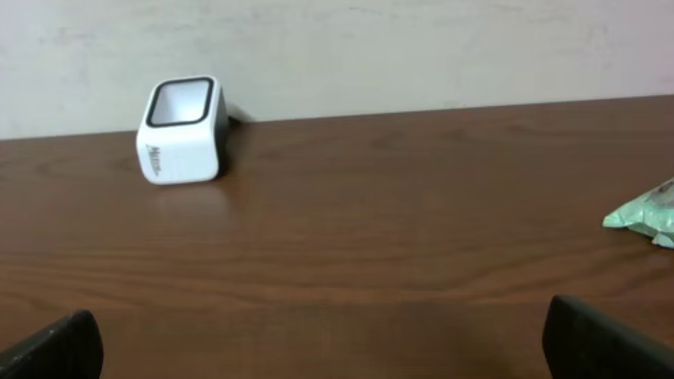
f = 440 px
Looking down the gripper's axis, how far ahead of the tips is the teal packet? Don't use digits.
Twenty-two centimetres
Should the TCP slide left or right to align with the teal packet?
Right
